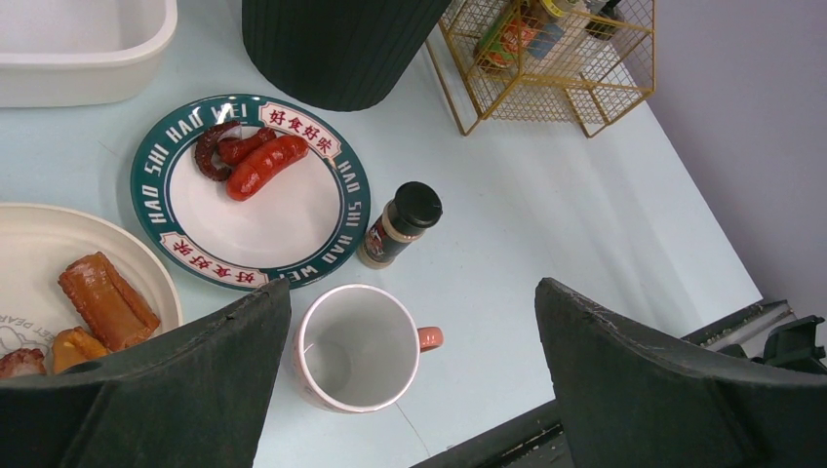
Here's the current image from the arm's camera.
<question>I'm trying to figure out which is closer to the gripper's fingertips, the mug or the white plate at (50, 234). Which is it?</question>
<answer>The mug</answer>
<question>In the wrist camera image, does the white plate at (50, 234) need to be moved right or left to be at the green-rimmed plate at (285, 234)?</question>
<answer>Right</answer>
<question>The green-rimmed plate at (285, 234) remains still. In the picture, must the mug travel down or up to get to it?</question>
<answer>Up</answer>
